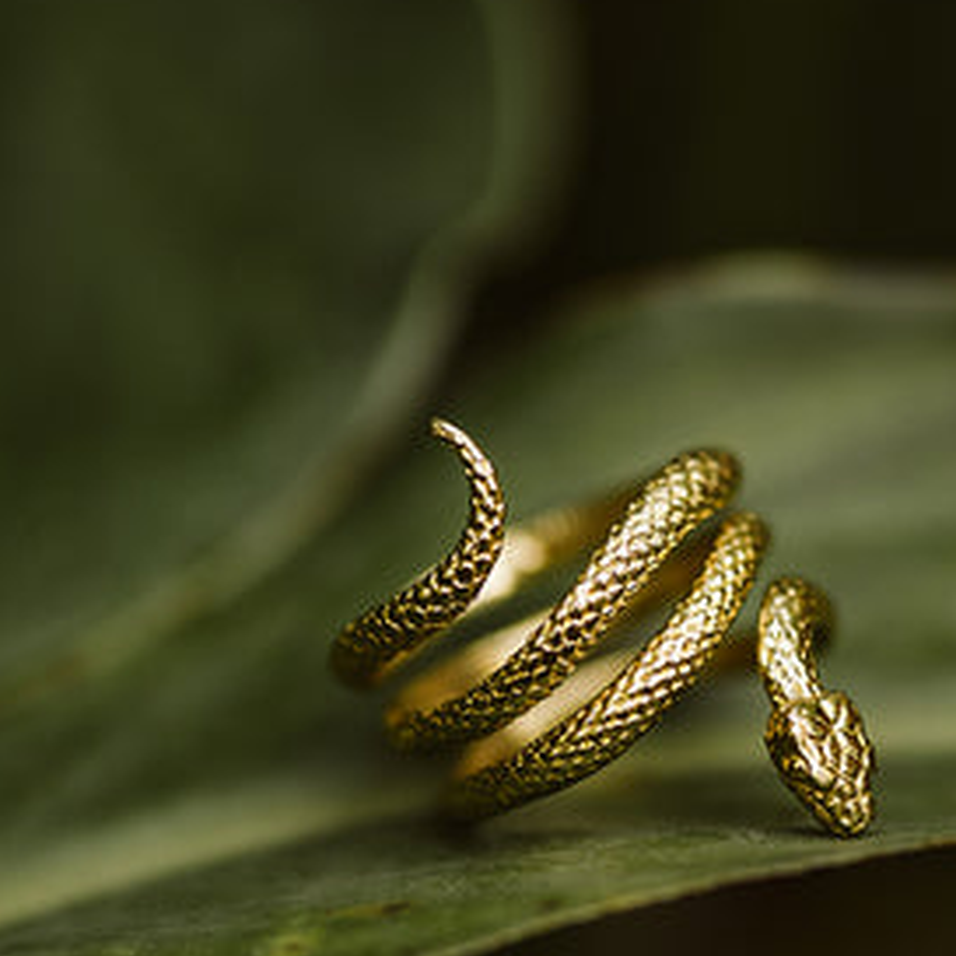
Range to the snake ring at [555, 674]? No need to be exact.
17 cm
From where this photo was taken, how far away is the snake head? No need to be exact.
16 cm
